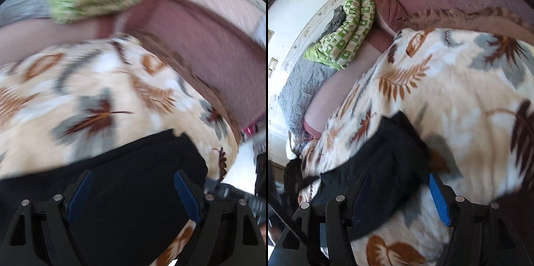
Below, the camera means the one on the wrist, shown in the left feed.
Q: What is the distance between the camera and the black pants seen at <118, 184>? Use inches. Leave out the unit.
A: 6.3
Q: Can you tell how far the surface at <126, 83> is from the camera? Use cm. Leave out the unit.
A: 25.5
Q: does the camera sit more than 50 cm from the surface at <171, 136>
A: Nope
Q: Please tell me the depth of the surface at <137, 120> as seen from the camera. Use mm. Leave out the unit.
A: 229
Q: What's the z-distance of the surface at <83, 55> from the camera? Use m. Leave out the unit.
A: 0.310
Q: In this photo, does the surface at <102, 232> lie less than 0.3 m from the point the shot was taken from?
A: Yep
